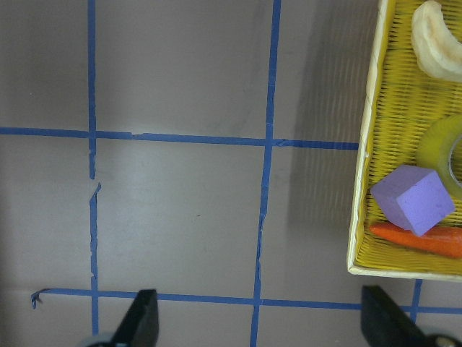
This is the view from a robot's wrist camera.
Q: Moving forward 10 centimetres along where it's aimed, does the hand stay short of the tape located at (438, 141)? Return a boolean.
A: true
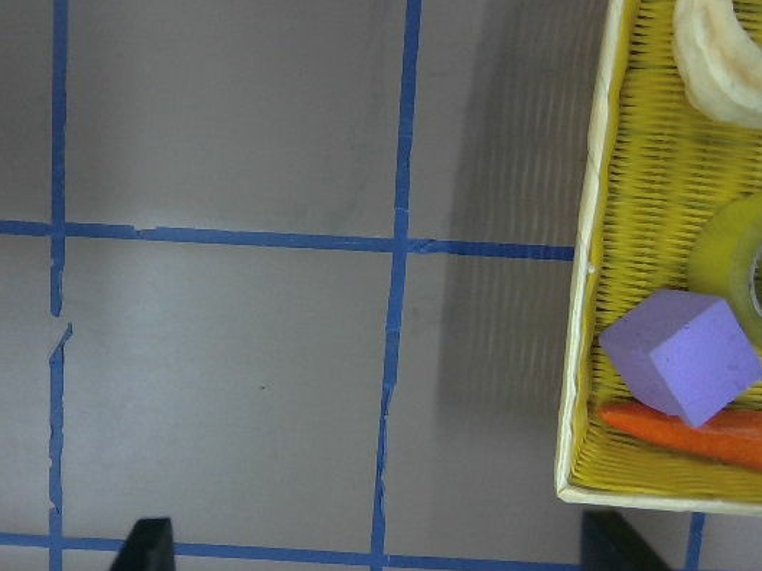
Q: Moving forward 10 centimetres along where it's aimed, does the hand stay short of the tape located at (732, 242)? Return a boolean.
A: true
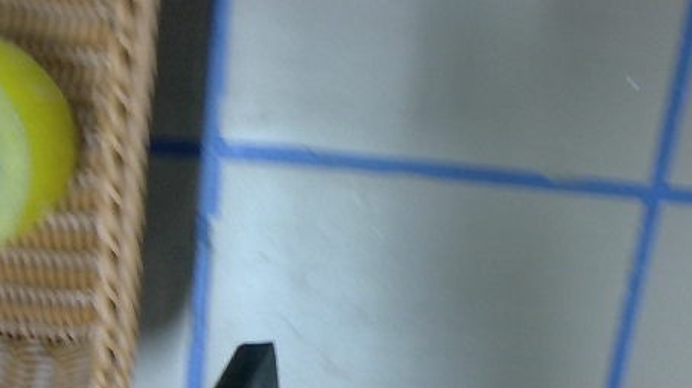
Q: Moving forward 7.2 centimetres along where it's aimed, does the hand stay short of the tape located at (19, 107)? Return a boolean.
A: true
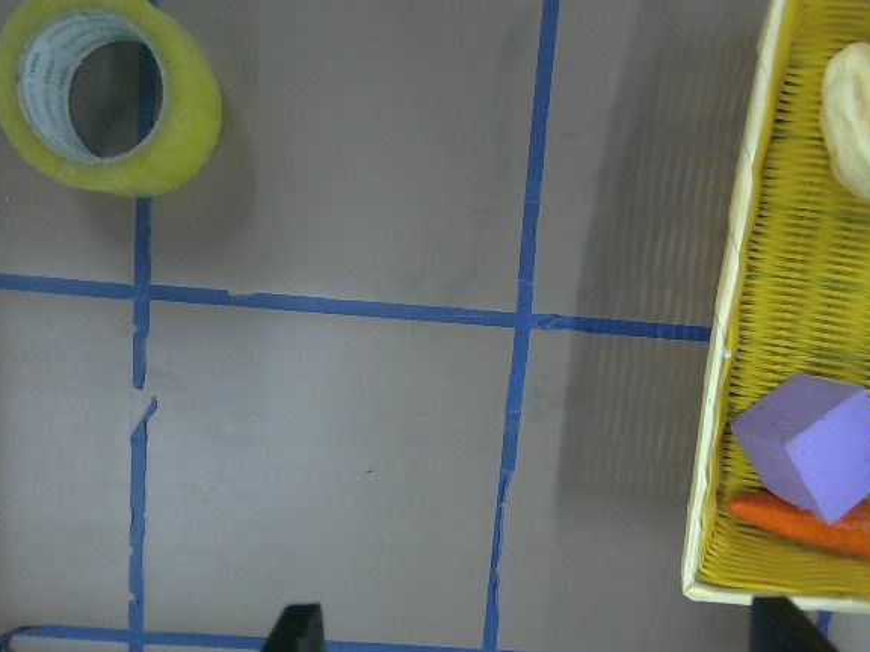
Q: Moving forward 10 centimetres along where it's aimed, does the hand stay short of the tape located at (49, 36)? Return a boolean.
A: true
